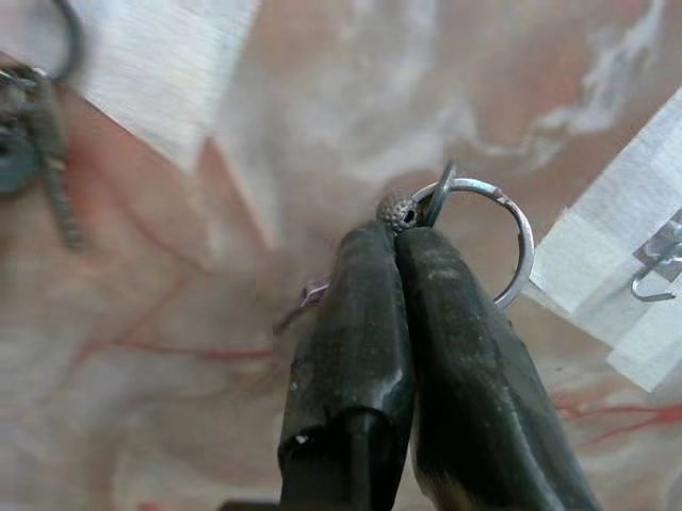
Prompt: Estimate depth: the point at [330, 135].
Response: 5 inches.

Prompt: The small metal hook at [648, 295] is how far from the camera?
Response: 6 inches.

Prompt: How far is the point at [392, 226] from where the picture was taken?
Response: 5 inches.

